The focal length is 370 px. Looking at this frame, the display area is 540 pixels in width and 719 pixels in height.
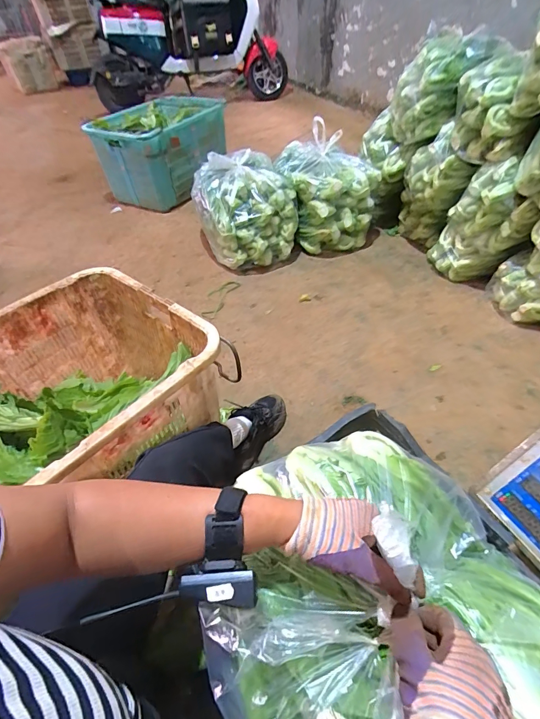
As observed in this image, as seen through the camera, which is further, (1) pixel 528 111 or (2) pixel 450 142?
(2) pixel 450 142

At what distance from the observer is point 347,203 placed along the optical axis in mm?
1525

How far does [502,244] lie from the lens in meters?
1.250

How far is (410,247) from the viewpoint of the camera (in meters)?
1.631

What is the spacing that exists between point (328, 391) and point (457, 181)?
0.891 m

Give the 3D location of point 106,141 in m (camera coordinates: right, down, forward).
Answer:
(-0.745, -0.980, 1.766)

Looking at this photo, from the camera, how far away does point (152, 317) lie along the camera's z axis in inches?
35.03

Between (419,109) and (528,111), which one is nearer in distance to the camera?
(528,111)

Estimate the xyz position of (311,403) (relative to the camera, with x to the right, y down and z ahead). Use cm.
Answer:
(11.7, 12.9, 104.5)

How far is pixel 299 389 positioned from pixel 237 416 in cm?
26.2

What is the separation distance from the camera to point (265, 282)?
151.8 cm

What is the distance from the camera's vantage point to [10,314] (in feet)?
2.711

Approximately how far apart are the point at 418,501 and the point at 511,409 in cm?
69.7

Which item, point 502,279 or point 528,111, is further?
point 502,279

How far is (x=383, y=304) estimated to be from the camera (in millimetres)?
1347

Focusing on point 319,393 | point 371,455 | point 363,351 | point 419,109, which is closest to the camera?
point 371,455

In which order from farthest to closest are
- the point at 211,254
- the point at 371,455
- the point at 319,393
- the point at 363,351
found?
the point at 211,254
the point at 363,351
the point at 319,393
the point at 371,455

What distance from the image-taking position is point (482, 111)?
116.0cm

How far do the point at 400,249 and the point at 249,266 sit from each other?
636 mm

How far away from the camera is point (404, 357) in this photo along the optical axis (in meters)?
1.148

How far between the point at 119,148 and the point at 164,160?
0.649 ft

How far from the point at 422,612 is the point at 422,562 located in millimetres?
75

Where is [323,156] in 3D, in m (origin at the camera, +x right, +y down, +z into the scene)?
(0.215, -0.817, 1.577)
